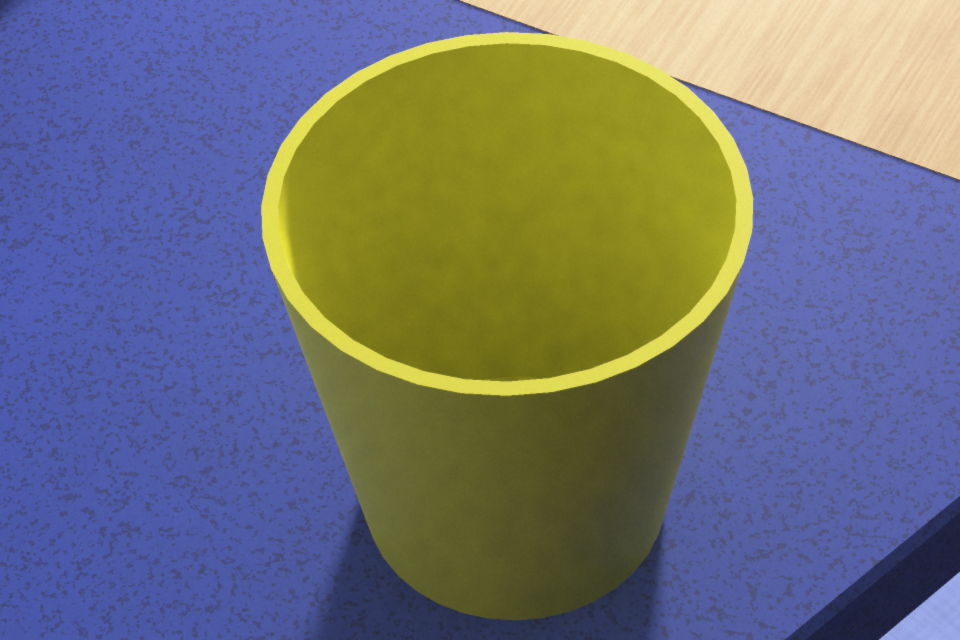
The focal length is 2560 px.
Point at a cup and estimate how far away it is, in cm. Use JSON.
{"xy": [507, 276], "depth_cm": 52.2}
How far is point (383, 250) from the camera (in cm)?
50.4
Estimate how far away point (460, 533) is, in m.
0.477
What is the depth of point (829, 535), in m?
0.517
